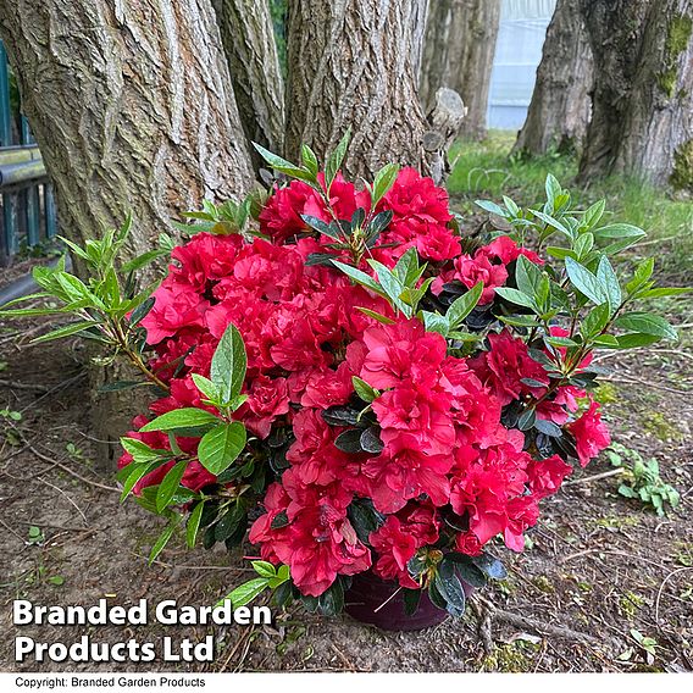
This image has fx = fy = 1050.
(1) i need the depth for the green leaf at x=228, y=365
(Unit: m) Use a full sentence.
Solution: The camera is separated from the green leaf at x=228, y=365 by 1.058m.
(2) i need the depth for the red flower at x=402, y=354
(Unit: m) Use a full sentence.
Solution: The camera is separated from the red flower at x=402, y=354 by 1.026m.
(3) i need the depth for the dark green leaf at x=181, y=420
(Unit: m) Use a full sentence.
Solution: The camera is separated from the dark green leaf at x=181, y=420 by 1.038m.
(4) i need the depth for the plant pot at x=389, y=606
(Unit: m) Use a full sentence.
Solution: The camera is separated from the plant pot at x=389, y=606 by 1.300m.
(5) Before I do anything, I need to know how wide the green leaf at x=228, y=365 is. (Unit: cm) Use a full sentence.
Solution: To grasp the green leaf at x=228, y=365, the gripper must open about 3.5cm.
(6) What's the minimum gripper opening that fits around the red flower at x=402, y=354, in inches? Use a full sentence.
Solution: The span of the red flower at x=402, y=354 from edge to edge is 3.2in.
